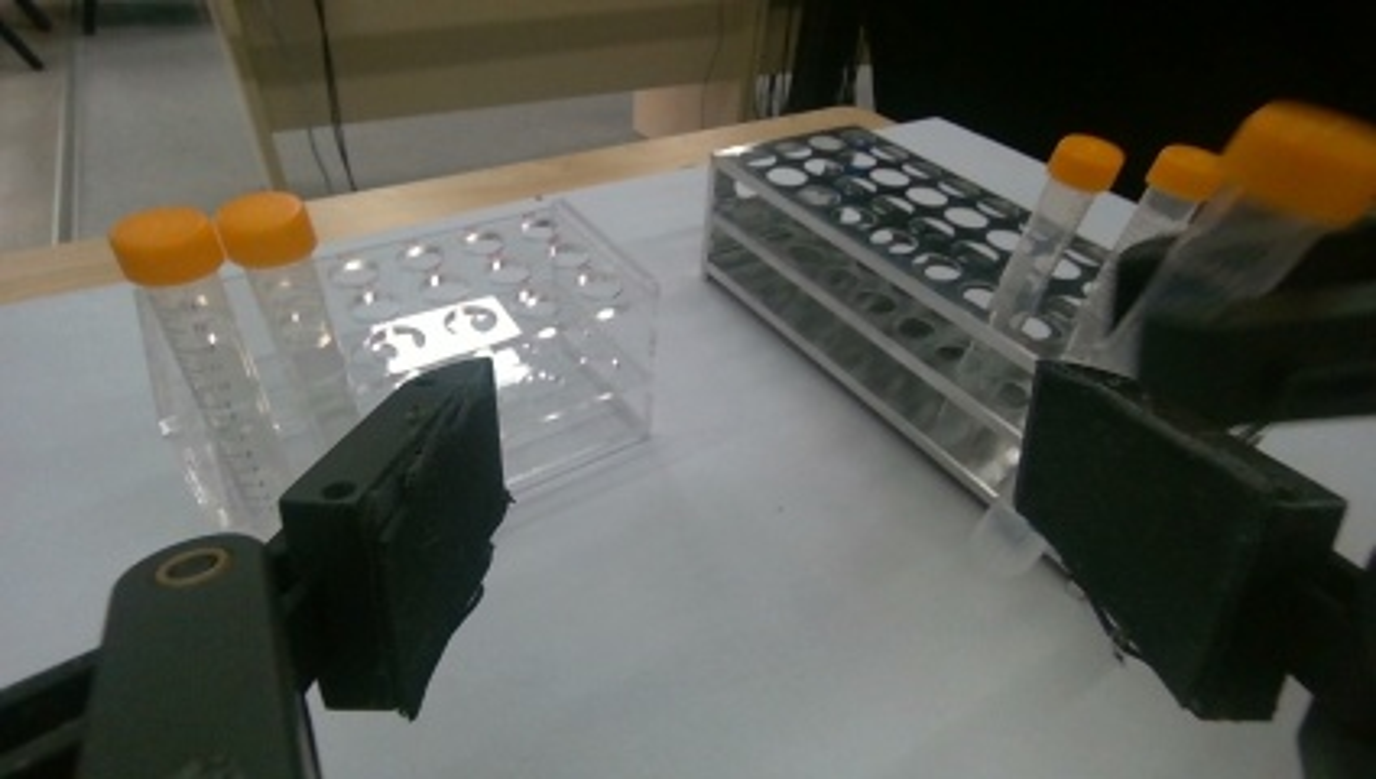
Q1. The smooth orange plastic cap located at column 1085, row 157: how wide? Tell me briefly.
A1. Best guess: 2.0 cm.

